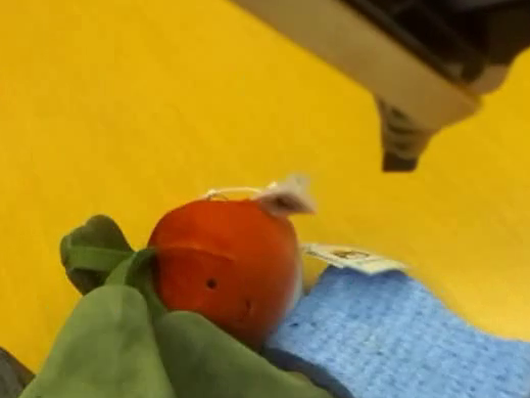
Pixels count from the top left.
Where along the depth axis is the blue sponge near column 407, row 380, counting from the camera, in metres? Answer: 0.297
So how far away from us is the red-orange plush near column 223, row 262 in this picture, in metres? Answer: 0.297
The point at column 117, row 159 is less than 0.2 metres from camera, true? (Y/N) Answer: N
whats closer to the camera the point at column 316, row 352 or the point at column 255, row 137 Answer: point at column 316, row 352
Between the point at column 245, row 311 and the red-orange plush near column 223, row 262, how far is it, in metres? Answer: 0.023
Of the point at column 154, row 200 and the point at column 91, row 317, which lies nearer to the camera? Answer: point at column 91, row 317
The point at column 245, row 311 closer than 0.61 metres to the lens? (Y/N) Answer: Y
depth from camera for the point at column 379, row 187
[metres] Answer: 0.392
